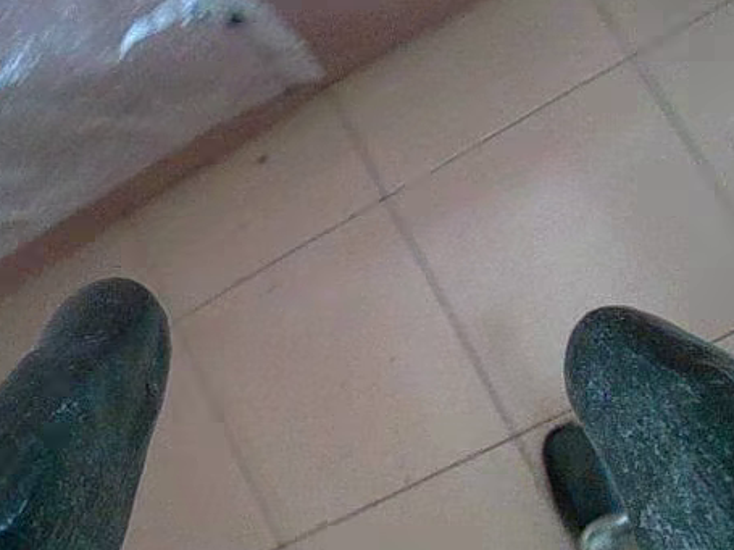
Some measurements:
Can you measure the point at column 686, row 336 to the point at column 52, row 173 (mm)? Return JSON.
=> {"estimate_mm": 573}
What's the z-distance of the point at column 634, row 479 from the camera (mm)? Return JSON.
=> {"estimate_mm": 84}
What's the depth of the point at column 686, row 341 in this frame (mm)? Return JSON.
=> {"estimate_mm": 84}
